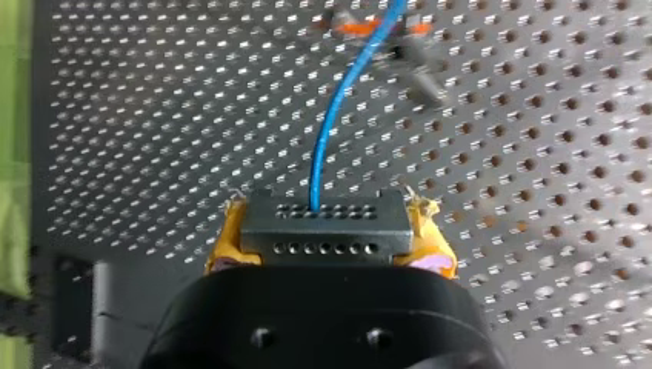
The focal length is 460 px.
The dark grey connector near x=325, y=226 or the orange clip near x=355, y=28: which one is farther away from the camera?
The orange clip is deeper.
